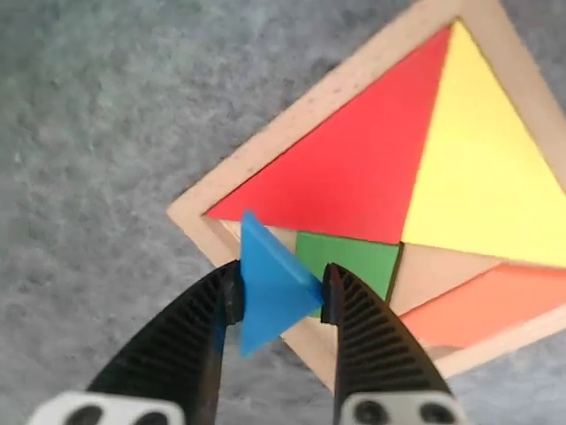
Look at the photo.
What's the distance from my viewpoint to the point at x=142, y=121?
roughly 13.9cm

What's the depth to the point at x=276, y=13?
roughly 12.1cm

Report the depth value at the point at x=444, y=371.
roughly 16.2cm

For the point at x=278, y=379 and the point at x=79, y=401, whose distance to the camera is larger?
the point at x=278, y=379

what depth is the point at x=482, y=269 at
roughly 14.0cm

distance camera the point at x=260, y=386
roughly 18.8cm

